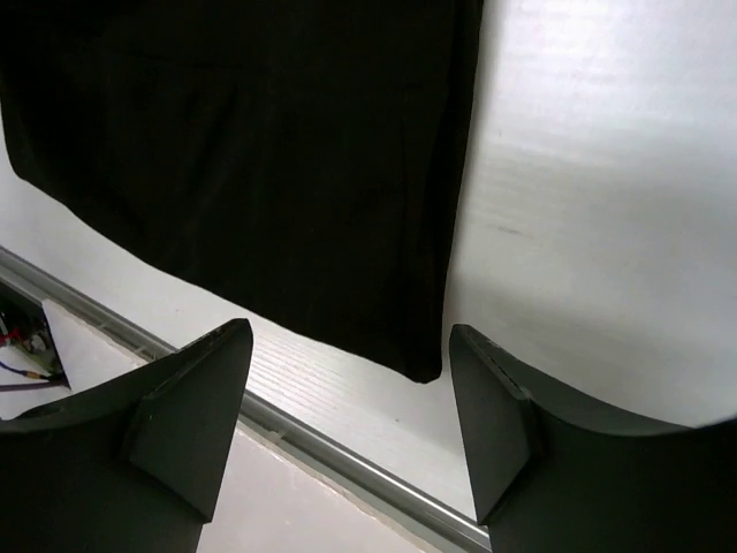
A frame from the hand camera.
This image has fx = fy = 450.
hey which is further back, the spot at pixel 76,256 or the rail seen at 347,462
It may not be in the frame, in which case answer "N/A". That's the spot at pixel 76,256.
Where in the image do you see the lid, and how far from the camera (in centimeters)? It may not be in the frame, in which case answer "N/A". N/A
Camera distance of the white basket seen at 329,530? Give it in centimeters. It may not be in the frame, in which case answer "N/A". N/A
